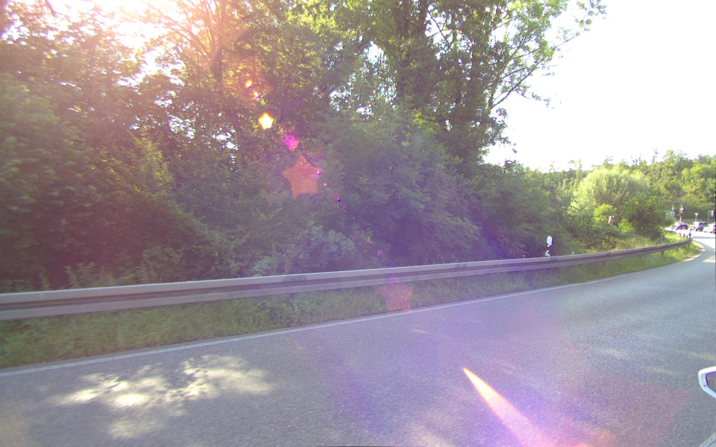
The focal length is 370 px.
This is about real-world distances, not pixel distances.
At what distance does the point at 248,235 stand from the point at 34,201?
3728 millimetres

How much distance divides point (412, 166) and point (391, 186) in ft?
2.85

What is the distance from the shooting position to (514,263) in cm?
963

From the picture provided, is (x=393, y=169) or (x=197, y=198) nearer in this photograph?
(x=197, y=198)

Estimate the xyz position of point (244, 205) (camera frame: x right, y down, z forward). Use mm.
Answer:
(-2741, -464, 8678)

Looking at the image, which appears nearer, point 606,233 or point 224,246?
point 224,246

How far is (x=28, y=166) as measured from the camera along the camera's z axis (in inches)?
264

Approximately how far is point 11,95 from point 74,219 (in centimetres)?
226

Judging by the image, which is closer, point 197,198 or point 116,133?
point 197,198

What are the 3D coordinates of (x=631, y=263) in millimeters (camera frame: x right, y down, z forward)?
(10566, 1398, 14339)

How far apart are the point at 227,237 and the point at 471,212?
6762 millimetres

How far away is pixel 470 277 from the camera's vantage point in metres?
9.21

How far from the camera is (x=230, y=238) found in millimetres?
8281

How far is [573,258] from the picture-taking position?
1149cm

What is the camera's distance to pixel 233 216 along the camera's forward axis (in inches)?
341

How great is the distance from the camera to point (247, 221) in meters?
8.83

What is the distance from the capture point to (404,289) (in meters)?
7.67

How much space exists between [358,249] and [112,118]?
820 cm

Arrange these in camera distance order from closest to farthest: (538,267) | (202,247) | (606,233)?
(202,247) → (538,267) → (606,233)

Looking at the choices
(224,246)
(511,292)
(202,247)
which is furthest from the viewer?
(511,292)

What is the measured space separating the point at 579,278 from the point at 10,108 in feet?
44.7

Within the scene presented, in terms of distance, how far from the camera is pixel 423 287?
25.2ft

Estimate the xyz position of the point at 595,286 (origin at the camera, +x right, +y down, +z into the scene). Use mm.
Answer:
(5989, 1481, 9363)
